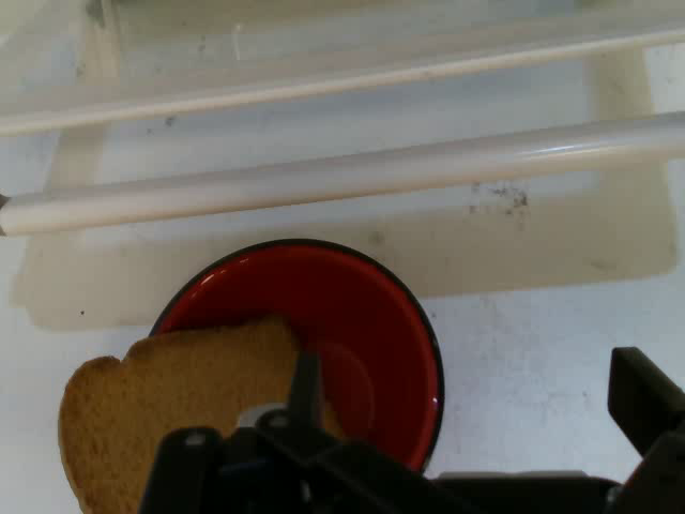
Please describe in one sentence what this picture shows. A black gripper is positioned over a slice of toasted bread that rests partly in a red bowl with a dark rim, on a marked white surface beneath pale horizontal bars.
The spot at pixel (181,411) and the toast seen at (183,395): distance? About 0.9 cm.
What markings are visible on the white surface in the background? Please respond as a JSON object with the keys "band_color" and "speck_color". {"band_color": "beige", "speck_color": "dark"}
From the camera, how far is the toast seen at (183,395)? About 31.7 cm.
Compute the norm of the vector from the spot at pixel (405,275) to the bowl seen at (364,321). About 5.3 cm.
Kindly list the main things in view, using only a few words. Bowl, slice of toast, pale bars, black gripper.
